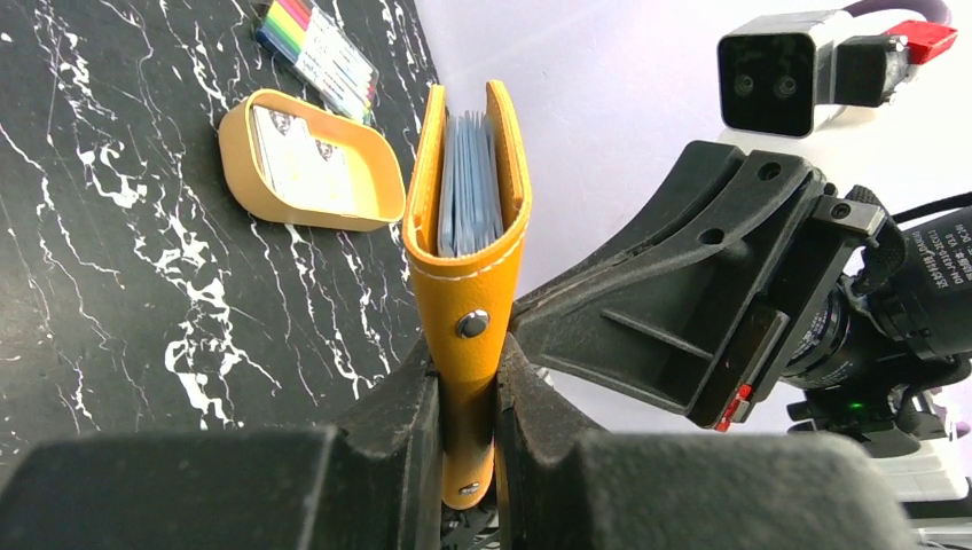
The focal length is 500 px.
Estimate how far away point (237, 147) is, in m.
0.37
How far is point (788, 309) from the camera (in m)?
0.18
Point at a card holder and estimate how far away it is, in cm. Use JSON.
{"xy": [463, 285], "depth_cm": 8.5}
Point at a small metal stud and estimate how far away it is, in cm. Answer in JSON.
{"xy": [470, 327], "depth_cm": 9.2}
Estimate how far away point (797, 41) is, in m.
0.18
